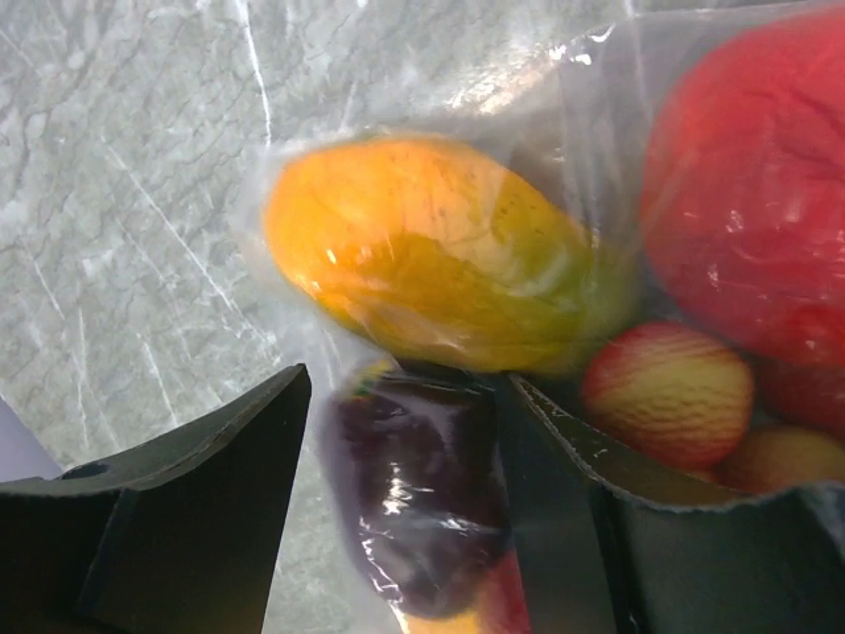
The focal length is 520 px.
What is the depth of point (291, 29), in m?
0.175
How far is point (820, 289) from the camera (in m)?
0.096
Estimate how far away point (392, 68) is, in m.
0.170
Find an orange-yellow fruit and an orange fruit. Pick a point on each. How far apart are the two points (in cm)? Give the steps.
Orange-yellow fruit: pixel (664, 388), depth ≈ 10.6 cm
Orange fruit: pixel (417, 241), depth ≈ 12.2 cm
Offset in the image plane ≈ 6.1 cm
Depth offset = 12.2 - 10.6 = 1.6 cm
Distance = sqrt(offset in the image plane^2 + depth offset^2) = sqrt(6.1^2 + 1.6^2) = 6.3 cm
